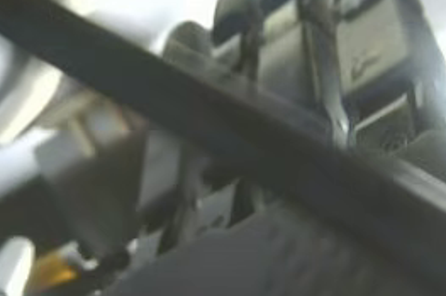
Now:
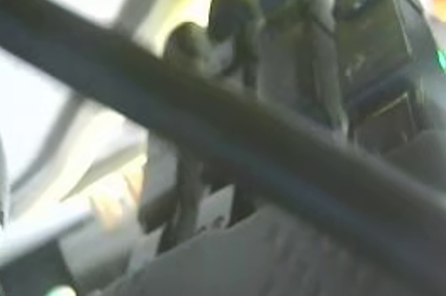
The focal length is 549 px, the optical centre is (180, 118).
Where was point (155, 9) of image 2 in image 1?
out of view
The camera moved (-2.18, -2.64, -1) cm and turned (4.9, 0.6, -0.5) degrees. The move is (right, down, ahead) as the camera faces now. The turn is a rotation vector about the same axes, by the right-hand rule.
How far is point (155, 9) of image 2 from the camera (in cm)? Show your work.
Same point in image 1: out of view, so can't triangulate
Depth by eye ~ 21.9 cm
